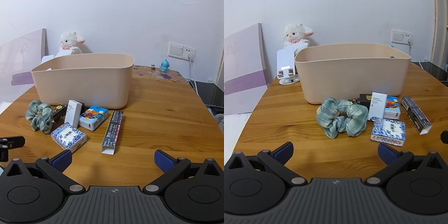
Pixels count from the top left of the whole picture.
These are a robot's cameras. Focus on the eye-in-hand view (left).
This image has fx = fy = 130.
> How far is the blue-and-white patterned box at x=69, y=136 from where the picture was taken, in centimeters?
Approximately 23.9 cm.
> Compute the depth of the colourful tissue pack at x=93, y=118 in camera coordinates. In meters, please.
0.285 m.
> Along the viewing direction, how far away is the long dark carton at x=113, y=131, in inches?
That's 9.8 in.
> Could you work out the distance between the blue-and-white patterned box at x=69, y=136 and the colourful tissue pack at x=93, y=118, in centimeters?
Straight line: 7.1 cm.
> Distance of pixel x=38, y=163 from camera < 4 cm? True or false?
false
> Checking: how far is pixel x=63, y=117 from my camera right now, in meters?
0.329 m, roughly.
